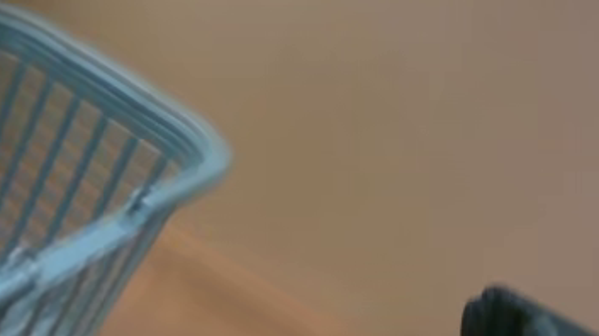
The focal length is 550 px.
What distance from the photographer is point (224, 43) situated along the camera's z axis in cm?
74.8

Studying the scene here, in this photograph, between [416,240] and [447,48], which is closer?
[447,48]

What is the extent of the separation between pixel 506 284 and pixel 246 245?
35.7 cm

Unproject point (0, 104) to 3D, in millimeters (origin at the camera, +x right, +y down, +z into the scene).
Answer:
(-281, -59, 481)

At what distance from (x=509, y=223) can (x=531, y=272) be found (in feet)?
0.25

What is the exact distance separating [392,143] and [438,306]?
24.4 centimetres

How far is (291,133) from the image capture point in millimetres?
775

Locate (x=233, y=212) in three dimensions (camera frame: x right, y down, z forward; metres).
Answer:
(-0.100, 0.066, 0.819)

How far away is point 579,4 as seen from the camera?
2.267ft

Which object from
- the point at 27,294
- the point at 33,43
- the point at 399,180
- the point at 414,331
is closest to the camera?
the point at 27,294

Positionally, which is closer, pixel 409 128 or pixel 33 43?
pixel 33 43

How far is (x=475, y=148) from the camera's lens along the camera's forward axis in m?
0.75

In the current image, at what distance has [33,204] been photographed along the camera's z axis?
0.50 metres

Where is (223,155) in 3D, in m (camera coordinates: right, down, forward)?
(-0.061, -0.010, 0.430)

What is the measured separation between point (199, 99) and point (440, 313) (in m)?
0.45

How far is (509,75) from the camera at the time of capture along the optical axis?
722 mm

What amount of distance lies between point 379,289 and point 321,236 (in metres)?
0.11

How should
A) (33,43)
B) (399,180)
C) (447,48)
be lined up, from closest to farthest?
(33,43)
(447,48)
(399,180)

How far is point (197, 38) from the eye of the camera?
29.53 inches

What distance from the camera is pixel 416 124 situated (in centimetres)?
75.2

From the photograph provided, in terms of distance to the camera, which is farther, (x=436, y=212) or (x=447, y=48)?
(x=436, y=212)

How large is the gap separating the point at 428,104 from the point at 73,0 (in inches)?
20.46

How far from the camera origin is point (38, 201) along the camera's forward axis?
50.1 cm
